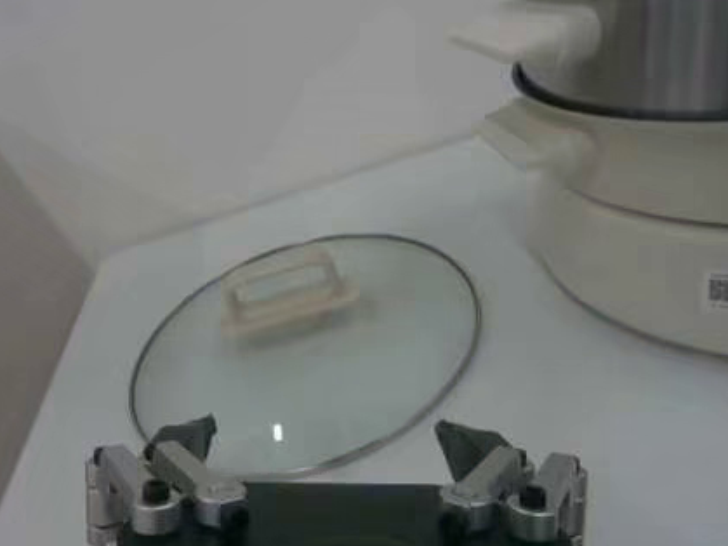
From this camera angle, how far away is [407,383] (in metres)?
0.39

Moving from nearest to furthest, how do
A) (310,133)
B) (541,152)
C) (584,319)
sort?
(541,152) < (584,319) < (310,133)

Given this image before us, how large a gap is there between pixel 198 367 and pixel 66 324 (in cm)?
38.3

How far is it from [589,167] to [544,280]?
0.429 ft

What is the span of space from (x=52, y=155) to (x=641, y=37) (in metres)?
0.59

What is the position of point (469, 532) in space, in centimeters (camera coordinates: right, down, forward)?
(2.7, 6.6, 14.7)

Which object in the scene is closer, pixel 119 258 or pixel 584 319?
pixel 584 319

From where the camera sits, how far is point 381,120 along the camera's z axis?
674 mm

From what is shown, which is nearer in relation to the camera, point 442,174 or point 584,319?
point 584,319

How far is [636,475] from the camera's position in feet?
0.98

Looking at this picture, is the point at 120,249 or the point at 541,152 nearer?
the point at 541,152

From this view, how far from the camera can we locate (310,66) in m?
0.63

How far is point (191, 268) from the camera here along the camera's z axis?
59.8 cm

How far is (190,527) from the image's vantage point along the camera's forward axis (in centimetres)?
14.2

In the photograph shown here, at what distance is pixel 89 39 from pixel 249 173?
218mm

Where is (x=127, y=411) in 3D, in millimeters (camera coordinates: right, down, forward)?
(-185, 108, 428)

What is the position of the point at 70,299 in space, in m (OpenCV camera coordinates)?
(-0.384, 0.035, 0.711)

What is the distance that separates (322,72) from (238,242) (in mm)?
208

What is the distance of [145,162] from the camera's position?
2.110ft

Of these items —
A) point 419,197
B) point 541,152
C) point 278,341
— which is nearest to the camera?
point 541,152

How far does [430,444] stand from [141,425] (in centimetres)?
21.2

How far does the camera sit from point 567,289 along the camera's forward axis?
42.7 centimetres

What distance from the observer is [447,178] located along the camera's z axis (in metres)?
0.62
